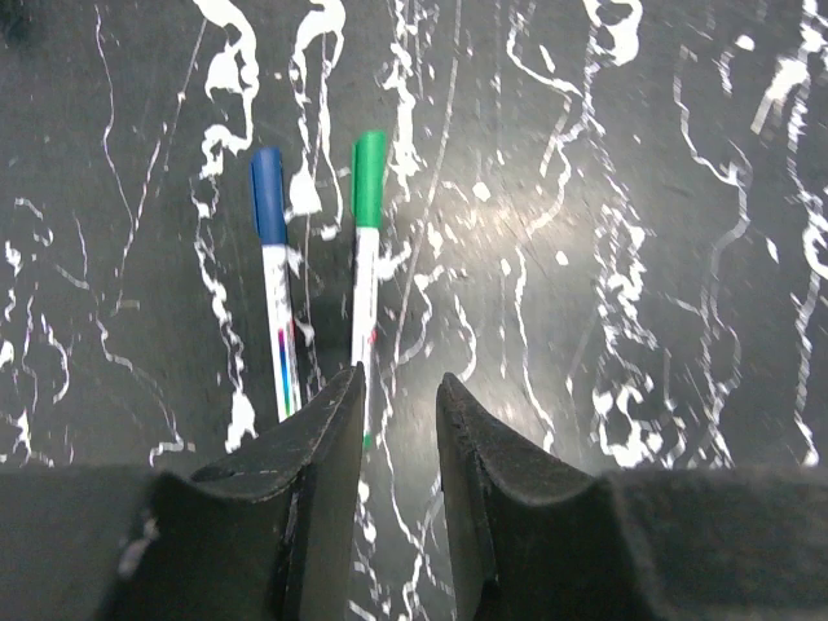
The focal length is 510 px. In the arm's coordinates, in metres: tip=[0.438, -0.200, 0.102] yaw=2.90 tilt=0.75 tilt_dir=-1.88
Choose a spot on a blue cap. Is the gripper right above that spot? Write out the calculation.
Blue cap: pixel (265, 167)
Where the gripper would land: (391, 330)
Offset right in the image: about -0.054 m
Offset up in the image: about 0.072 m
Image right, in the arm's axes = (cos(yaw), sin(yaw)) = (cos(2.90), sin(2.90)) = (-0.971, 0.239)
Image up, in the arm's axes = (-sin(yaw), cos(yaw)) = (-0.239, -0.971)
Move = offset right * image right + offset up * image up = -0.054 * (-0.971, 0.239) + 0.072 * (-0.239, -0.971) = (0.035, -0.083) m
Target = tip + move = (0.438, -0.200) + (0.035, -0.083) = (0.473, -0.283) m
Distance to move = sqrt(0.035^2 + (-0.083)^2) = 0.090 m
Lined up (within 0.02 m)? 0.090 >= 0.02, so no
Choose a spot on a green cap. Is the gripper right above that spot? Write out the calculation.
Green cap: pixel (369, 149)
Where the gripper would land: (391, 330)
Offset right in the image: about -0.009 m
Offset up in the image: about 0.080 m
Image right, in the arm's axes = (cos(yaw), sin(yaw)) = (cos(2.90), sin(2.90)) = (-0.971, 0.239)
Image up, in the arm's axes = (-sin(yaw), cos(yaw)) = (-0.239, -0.971)
Move = offset right * image right + offset up * image up = -0.009 * (-0.971, 0.239) + 0.080 * (-0.239, -0.971) = (-0.010, -0.080) m
Target = tip + move = (0.438, -0.200) + (-0.010, -0.080) = (0.428, -0.280) m
Distance to move = sqrt((-0.010)^2 + (-0.080)^2) = 0.081 m
Lined up (within 0.02 m)? 0.081 >= 0.02, so no
